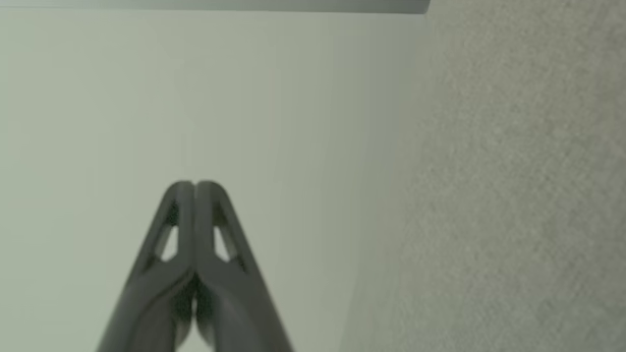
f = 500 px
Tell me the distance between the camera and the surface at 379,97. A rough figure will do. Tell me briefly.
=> About 76 centimeters.
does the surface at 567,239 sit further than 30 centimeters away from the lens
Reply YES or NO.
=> NO
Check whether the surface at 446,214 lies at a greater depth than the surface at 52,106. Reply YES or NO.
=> NO
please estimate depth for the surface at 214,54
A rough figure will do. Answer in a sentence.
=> I'd say 68 centimeters.
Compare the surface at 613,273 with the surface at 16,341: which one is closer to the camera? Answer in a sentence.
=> The surface at 613,273 is closest.
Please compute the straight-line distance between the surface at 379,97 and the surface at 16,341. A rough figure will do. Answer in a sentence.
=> The distance is about 88 centimeters.
